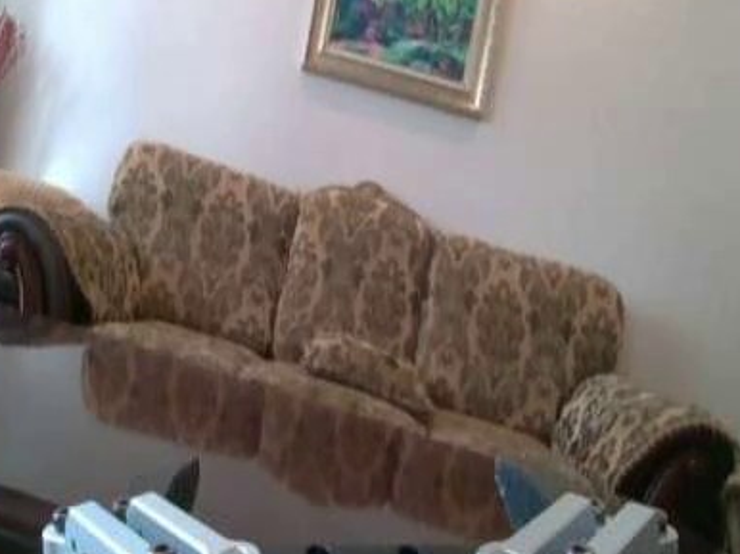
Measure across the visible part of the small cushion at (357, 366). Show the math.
Actual size ~ 39.8 cm
Endpoints: (309, 344), (428, 398)
Apparent size = sqrt((428 - 309)**2 + (398 - 344)**2) = 131 px
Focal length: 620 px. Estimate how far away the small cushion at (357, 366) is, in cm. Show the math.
Depth = focal length * actual size / apparent size = 620 * 39.8 / 131 = 188.4 cm
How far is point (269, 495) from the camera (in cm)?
79.7
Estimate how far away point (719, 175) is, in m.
2.66
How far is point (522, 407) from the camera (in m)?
2.31
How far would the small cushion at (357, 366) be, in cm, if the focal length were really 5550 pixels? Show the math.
Depth = focal length * actual size / apparent size = 5550 * 39.8 / 131 = 1686.2 cm
